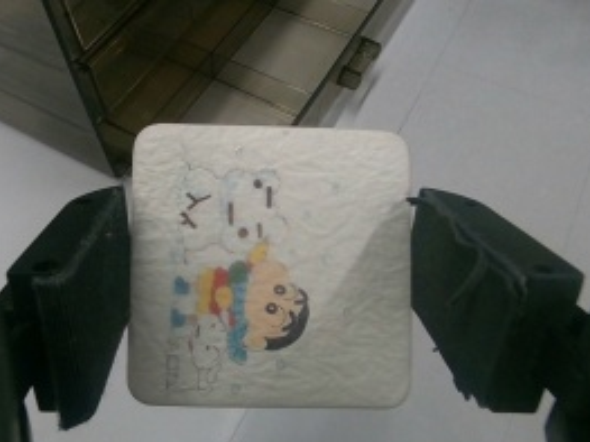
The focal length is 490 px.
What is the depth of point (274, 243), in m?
0.11
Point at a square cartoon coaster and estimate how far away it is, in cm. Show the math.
Location: (268, 326)
Edges: (133, 265), (409, 265)
Apparent span = 409 − 133 = 276 px
Physical span ≈ 6.0 cm
Distance = focal length × physical span / apparent span = 490 × 6.0 / 276 = 10.7 cm
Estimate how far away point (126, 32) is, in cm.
20.5
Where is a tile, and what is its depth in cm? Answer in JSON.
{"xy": [539, 45], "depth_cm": 28.4}
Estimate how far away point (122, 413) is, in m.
0.20
